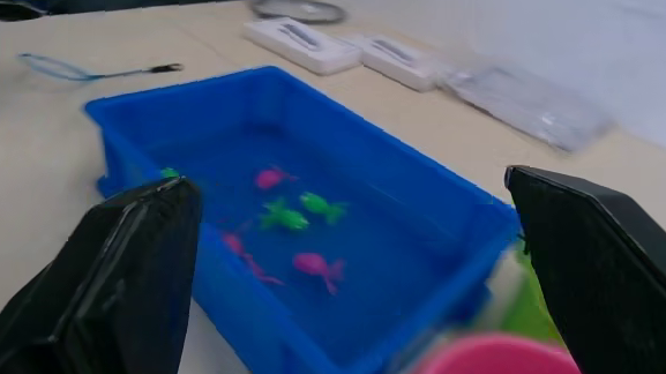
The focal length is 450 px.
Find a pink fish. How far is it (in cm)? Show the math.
Location: (309, 263)
Endpoints: (303, 252), (340, 279)
Size in the image = sqrt((340 - 303)**2 + (279 - 252)**2) = 46 px
Real size ~ 3.3 cm
Depth = focal length * real size / size in the image = 450 * 3.3 / 46 = 32.3 cm
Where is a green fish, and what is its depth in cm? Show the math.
Location: (315, 203)
Endpoints: (301, 202), (343, 215)
Size in the image = sqrt((343 - 301)**2 + (215 - 202)**2) = 44 px
Real size ~ 3.7 cm
Depth = focal length * real size / size in the image = 450 * 3.7 / 44 = 37.8 cm
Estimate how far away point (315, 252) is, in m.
0.333
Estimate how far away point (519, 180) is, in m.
0.095
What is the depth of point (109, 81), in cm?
55.6
